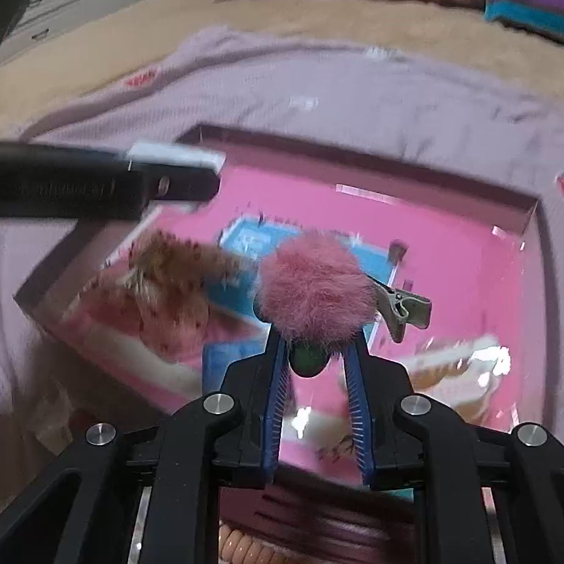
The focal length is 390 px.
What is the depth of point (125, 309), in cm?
20.9
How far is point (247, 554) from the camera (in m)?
0.124
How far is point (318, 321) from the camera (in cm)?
10.9
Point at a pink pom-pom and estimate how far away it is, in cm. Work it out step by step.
Location: (317, 297)
Endpoints: (275, 325), (355, 257)
Size in pixels = √((355 - 275)² + (325 - 257)²) = 105 px
Real size ≈ 3.2 cm
Distance = focal length × real size / size in pixels = 390 × 3.2 / 105 = 11.9 cm
